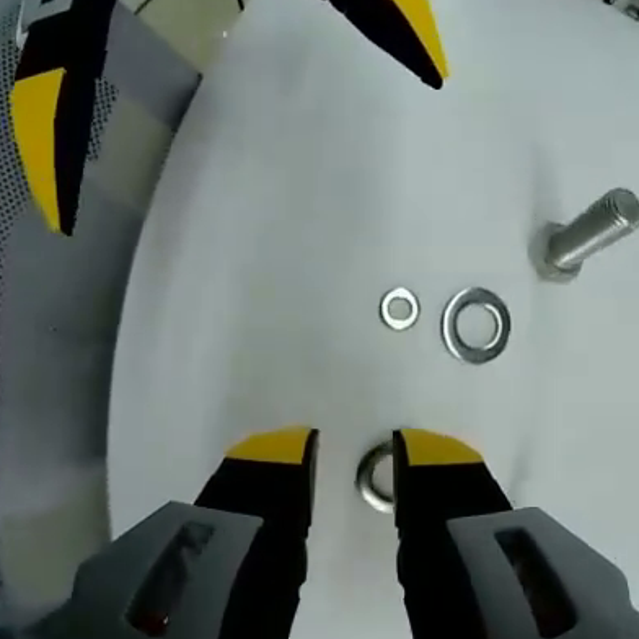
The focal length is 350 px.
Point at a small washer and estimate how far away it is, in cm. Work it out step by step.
Location: (401, 308)
Edges: (384, 324), (413, 295)
Size in pixels = sqrt((413 - 384)**2 + (324 - 295)**2) = 41 px
Real size ~ 1.9 cm
Depth = focal length * real size / size in pixels = 350 * 1.9 / 41 = 16.2 cm
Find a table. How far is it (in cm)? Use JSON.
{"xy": [297, 126], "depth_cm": 19.0}
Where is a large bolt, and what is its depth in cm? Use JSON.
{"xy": [589, 233], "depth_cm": 12.0}
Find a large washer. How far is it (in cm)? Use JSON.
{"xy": [372, 480], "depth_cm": 14.0}
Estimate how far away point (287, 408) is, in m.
0.152
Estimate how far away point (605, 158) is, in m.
0.179
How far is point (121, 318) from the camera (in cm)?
16.6
